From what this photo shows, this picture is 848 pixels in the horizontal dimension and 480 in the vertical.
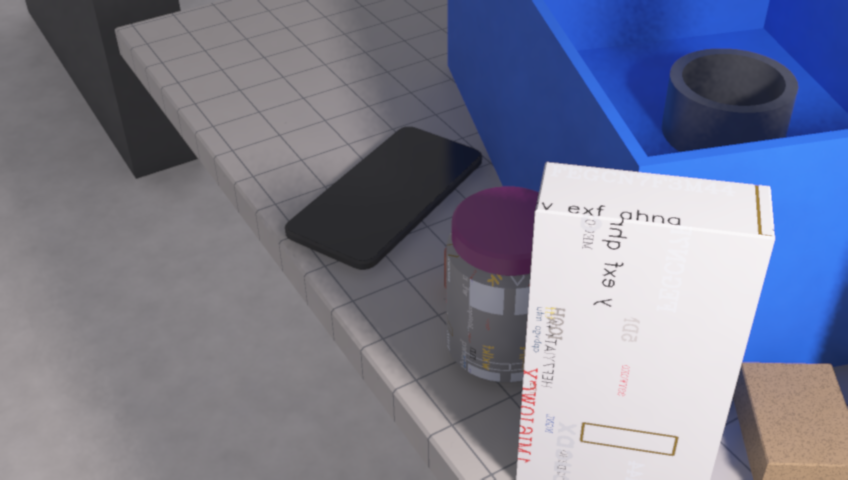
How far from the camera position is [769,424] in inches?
21.05

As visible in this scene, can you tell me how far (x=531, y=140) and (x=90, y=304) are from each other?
122.0 cm

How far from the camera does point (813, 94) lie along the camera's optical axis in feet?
2.73

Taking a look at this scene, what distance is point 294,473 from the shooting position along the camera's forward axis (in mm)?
1413

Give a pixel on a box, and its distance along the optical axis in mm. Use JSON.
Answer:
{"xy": [637, 321], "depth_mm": 451}

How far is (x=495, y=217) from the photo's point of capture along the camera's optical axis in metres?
0.56

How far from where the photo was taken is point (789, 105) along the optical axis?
0.74 metres

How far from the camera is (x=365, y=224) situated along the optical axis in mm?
701

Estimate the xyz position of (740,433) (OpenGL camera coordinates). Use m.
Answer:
(0.177, -0.108, -0.566)

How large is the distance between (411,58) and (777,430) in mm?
487

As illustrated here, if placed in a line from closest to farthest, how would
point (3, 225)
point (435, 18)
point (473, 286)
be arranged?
point (473, 286), point (435, 18), point (3, 225)

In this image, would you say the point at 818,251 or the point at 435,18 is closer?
the point at 818,251

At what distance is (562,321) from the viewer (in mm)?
460

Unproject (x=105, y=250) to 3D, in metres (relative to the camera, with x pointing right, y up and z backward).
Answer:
(-0.565, -0.019, -1.792)

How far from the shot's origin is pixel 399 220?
70.4 cm

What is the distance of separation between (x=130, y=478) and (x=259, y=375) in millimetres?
247

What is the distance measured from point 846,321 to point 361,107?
16.46 inches
